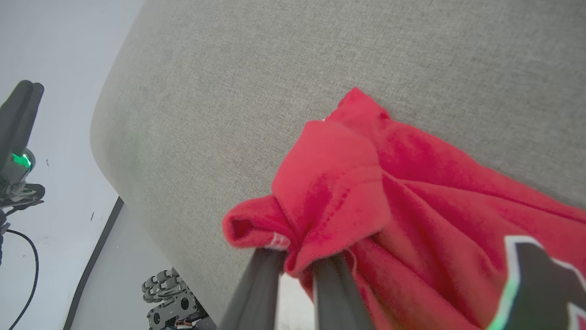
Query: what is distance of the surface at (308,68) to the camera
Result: 177 millimetres
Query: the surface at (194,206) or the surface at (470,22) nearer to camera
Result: The surface at (470,22)
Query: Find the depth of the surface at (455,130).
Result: 124 millimetres
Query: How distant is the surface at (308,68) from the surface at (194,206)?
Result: 162 millimetres
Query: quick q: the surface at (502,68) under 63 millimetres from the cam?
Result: No
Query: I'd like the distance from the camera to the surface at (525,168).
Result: 108 millimetres
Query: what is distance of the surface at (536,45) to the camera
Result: 115 millimetres
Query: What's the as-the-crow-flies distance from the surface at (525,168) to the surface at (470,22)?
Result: 90 millimetres
